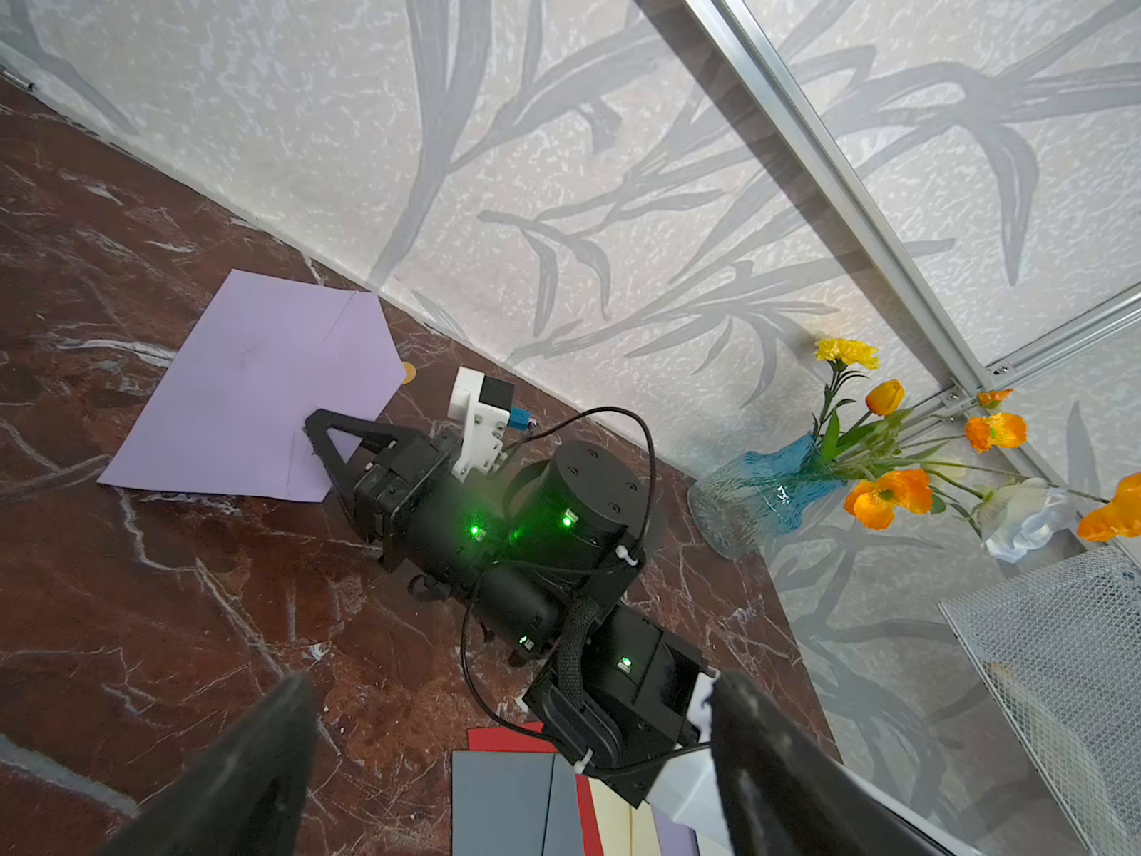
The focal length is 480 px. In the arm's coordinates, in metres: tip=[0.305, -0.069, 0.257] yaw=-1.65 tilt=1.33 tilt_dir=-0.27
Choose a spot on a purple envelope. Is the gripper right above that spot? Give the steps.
Purple envelope: at (289, 349)
Going straight down, the gripper lands at: (196, 846)
Error right in the image ≈ -0.063 m, after correcting for the viewing angle (in raw pixels, the point is right of the landing spot)
Error up in the image ≈ 0.273 m
Image right, in the arm's axes = (cos(yaw), sin(yaw)) = (cos(-1.65), sin(-1.65)) = (-0.079, -0.997)
Image up, in the arm's axes = (-sin(yaw), cos(yaw)) = (0.997, -0.079)
Move = error right × image right + error up × image up = -0.063 × (-0.079, -0.997) + 0.273 × (0.997, -0.079) = (0.277, 0.041) m
New position = tip + move = (0.305, -0.069) + (0.277, 0.041) = (0.582, -0.028) m
Distance to move = √(0.277² + 0.041²) = 0.280 m
Lined up (within 0.02 m)? 0.280 ≥ 0.02, so no
